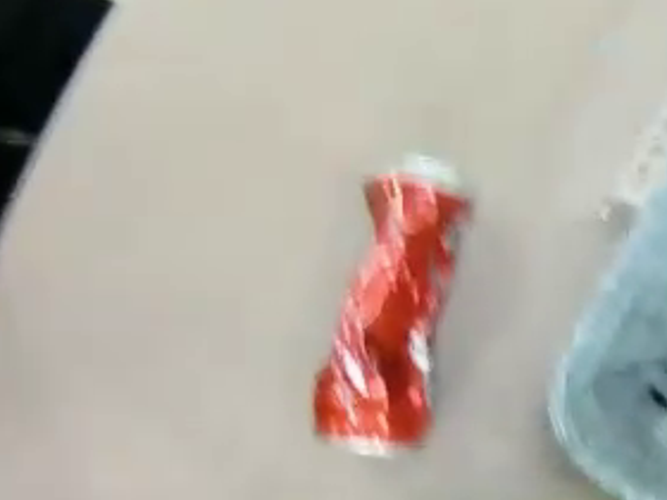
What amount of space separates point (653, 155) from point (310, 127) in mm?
169

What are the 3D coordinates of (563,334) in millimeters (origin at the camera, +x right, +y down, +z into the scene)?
(105, 38, 386)

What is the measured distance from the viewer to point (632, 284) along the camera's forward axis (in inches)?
12.03

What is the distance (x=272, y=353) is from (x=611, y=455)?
7.30 inches

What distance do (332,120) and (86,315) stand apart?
174 millimetres

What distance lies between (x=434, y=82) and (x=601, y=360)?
6.65 inches

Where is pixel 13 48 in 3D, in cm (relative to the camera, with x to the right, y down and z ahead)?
(-21.9, -14.1, 55.6)

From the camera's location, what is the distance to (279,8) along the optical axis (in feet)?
1.478

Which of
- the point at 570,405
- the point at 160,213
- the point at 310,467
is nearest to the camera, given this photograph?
the point at 570,405

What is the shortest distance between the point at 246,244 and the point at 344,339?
0.094 metres

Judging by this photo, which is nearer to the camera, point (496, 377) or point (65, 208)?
point (496, 377)

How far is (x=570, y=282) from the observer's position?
38.7 cm

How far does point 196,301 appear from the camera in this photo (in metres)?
0.449

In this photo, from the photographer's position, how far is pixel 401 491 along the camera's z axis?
403 millimetres

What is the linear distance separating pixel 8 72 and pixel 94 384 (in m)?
0.230

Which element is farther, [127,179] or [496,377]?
[127,179]

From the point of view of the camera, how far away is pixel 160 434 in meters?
0.449

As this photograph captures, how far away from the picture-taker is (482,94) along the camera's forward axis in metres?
0.409

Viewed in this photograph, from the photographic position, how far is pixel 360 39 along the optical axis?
1.421 ft

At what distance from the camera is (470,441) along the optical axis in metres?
0.394

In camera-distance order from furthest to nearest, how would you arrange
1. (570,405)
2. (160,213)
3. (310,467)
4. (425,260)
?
(160,213) → (310,467) → (425,260) → (570,405)

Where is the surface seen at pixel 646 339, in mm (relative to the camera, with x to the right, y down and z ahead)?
(136, 37, 357)
